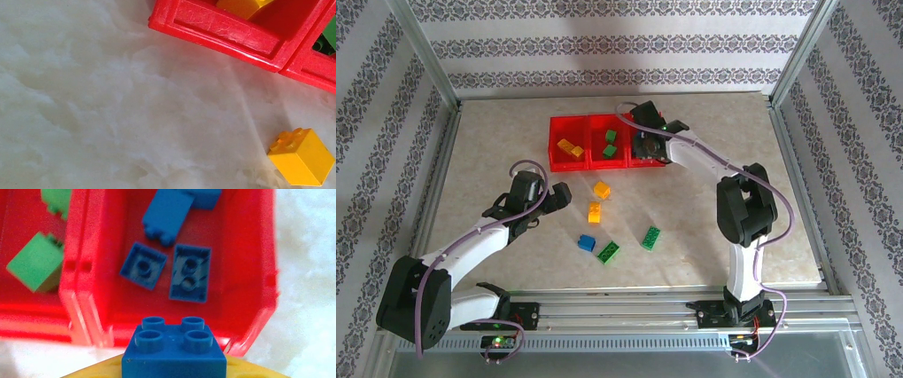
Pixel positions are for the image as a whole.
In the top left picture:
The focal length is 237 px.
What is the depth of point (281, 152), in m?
0.203
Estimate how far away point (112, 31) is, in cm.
18.2
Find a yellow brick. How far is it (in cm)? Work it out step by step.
Location: (301, 156)
Edges: (281, 133), (322, 183)
Span in pixels = sqrt((322 - 281)^2 + (183 - 133)^2) = 65 px
Real span: about 5.3 cm
Depth = focal length * real span / span in pixels = 237 * 5.3 / 65 = 19.3 cm
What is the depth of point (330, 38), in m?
0.235
